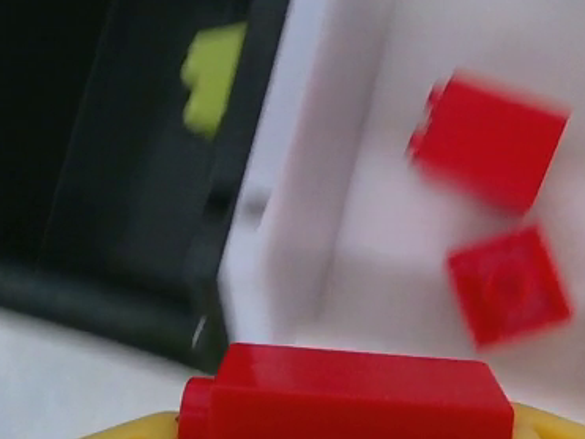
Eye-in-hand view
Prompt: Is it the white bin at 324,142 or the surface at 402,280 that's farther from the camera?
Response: The surface at 402,280

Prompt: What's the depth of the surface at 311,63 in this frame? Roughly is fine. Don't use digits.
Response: Sixteen centimetres

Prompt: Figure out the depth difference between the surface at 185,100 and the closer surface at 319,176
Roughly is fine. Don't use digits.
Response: Seven centimetres

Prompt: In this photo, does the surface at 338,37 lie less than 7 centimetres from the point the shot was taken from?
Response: No

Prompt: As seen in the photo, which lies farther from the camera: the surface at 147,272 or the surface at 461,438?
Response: The surface at 147,272

